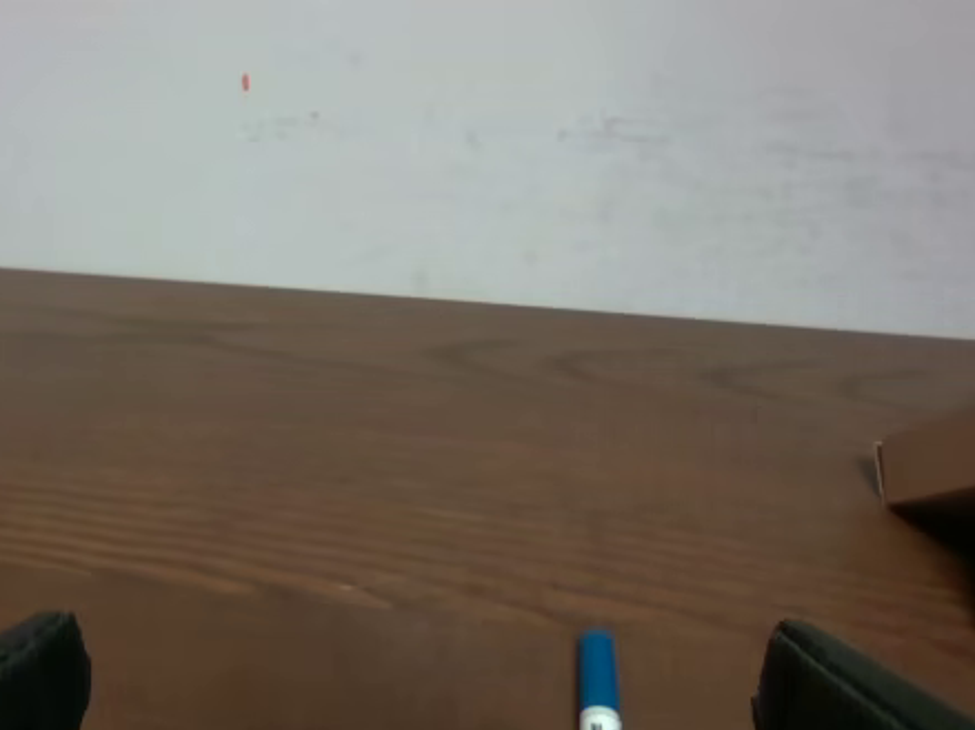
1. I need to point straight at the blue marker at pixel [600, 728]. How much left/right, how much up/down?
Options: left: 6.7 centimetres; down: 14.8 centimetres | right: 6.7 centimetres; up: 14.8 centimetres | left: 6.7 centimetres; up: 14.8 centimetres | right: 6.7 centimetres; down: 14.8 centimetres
right: 6.7 centimetres; down: 14.8 centimetres
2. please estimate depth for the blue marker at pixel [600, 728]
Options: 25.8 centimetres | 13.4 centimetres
25.8 centimetres
